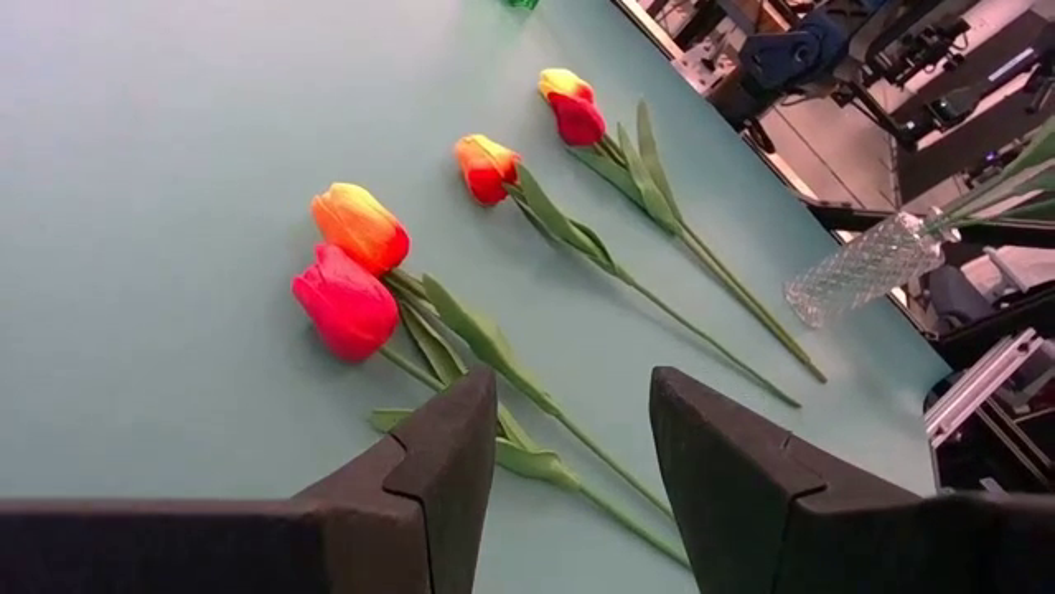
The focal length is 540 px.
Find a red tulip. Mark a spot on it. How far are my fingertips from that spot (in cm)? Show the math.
Where the fingertips would meet: at (580, 395), depth: about 11.0 cm
Red tulip: at (346, 299), depth: about 20.8 cm
Ahead = object depth - fingertip depth = 20.8 - 11.0 = 9.8 cm
Right of the fingertips: about -8.2 cm
Down from the fingertips: about -2.0 cm
Straight-line distance = sqrt(ahead^2 + right^2 + down^2) = sqrt(9.8^2 + (-8.2)^2 + (-2.0)^2) = 12.9 cm
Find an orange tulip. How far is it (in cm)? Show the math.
Pixel: (360, 228)
Edge pixels: (323, 193), (398, 265)
Size in the image = sqrt((398 - 323)^2 + (265 - 193)^2) = 104 px
True size: about 4.3 cm
Distance = focal length * true size / size in the image = 540 * 4.3 / 104 = 22.3 cm
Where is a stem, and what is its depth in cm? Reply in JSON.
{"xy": [605, 505], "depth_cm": 25.9}
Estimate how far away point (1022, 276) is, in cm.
279.6
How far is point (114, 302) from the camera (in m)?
0.186
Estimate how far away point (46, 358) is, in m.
0.167
